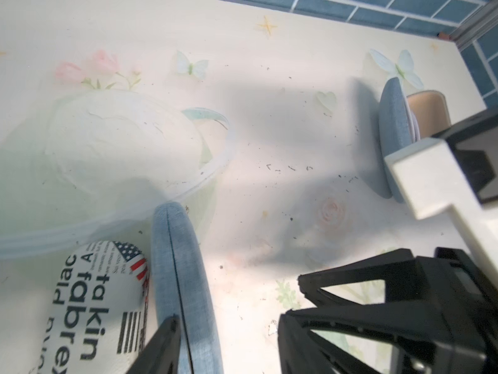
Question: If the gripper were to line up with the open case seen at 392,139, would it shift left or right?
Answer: right

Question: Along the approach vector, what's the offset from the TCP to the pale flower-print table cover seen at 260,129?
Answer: 20 centimetres

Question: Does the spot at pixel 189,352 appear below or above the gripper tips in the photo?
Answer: below

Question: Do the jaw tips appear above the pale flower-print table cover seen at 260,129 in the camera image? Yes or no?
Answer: no

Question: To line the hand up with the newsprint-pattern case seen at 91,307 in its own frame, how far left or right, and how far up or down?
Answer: left: 9 centimetres / down: 3 centimetres

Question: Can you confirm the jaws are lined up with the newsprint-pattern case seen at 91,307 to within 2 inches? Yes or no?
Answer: no

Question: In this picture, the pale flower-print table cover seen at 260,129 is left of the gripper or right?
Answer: right

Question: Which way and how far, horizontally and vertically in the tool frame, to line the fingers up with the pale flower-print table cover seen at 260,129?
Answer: right: 4 centimetres / up: 4 centimetres

